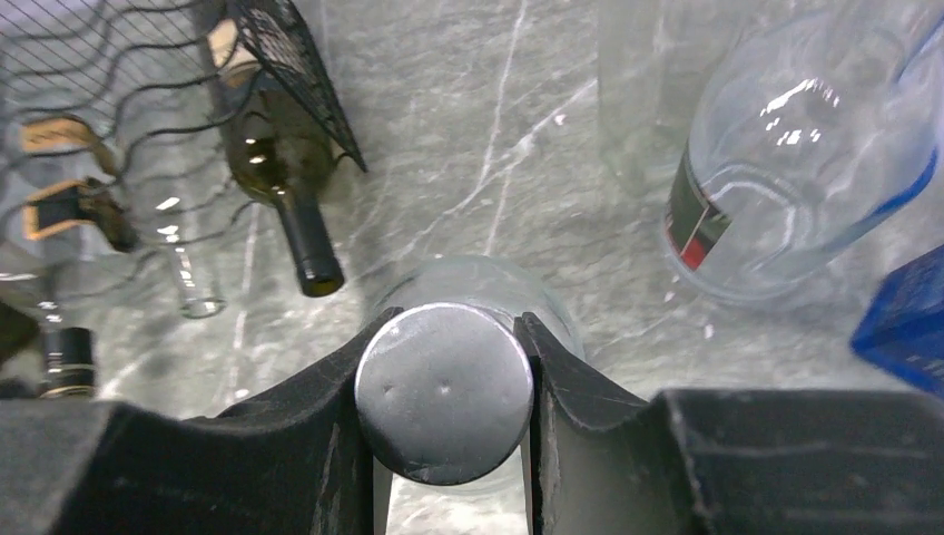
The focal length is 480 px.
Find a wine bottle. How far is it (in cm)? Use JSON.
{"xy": [279, 155], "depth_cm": 33.5}
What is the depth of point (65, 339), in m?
0.328
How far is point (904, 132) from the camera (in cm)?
16.7
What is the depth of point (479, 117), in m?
0.390
